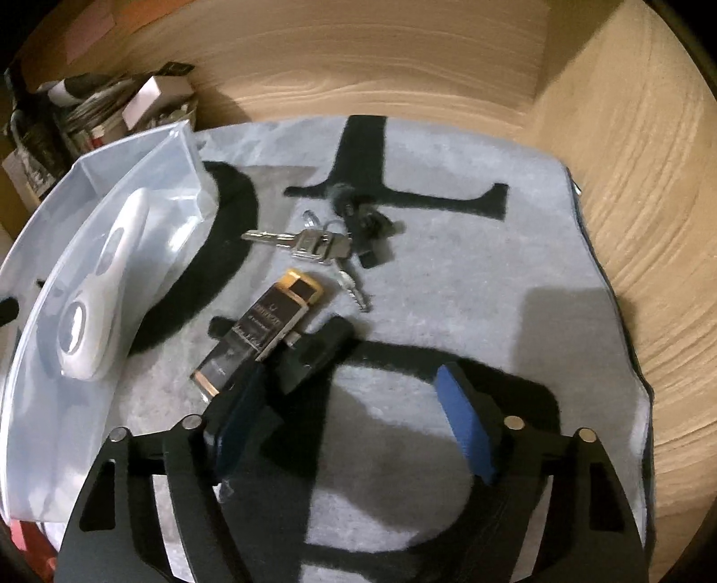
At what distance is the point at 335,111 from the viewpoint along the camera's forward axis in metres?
0.286

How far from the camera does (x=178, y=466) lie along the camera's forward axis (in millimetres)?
51

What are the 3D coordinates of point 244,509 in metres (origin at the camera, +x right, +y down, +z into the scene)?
(-0.045, 0.091, 0.087)

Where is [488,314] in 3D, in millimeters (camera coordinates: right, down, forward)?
(74, 9, 135)

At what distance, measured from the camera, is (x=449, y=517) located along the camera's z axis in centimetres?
8.2

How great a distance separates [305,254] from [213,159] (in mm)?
172

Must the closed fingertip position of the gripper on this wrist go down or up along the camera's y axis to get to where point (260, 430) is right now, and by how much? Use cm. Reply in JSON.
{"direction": "down", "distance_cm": 2.2}

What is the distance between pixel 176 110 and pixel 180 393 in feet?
1.076

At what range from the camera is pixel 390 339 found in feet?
0.429

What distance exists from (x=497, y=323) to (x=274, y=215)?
15.6 cm

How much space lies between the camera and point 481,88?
0.737ft

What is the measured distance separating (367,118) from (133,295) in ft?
0.883

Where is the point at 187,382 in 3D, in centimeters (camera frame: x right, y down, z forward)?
(-8.3, 4.3, 11.9)

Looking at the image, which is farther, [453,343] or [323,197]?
[323,197]

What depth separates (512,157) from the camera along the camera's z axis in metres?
0.194

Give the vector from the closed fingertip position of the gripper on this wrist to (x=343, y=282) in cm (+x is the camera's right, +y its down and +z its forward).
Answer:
(-0.5, -4.4, 1.8)

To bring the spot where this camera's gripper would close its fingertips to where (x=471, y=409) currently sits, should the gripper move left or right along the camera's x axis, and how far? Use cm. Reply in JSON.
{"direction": "right", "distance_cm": 3.7}

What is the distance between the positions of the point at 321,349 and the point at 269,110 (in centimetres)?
32.3

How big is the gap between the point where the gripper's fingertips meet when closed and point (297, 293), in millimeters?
48

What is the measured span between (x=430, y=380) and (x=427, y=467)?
0.040 m

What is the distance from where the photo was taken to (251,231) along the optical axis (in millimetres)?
172

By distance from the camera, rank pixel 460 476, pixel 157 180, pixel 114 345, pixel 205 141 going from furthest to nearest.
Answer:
pixel 205 141 → pixel 157 180 → pixel 114 345 → pixel 460 476

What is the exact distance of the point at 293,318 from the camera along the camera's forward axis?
130 mm

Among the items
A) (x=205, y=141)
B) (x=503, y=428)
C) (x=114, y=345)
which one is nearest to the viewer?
(x=503, y=428)

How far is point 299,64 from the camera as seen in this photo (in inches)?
9.20

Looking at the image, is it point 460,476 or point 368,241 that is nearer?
point 460,476

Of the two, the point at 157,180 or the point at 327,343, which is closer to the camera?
the point at 327,343
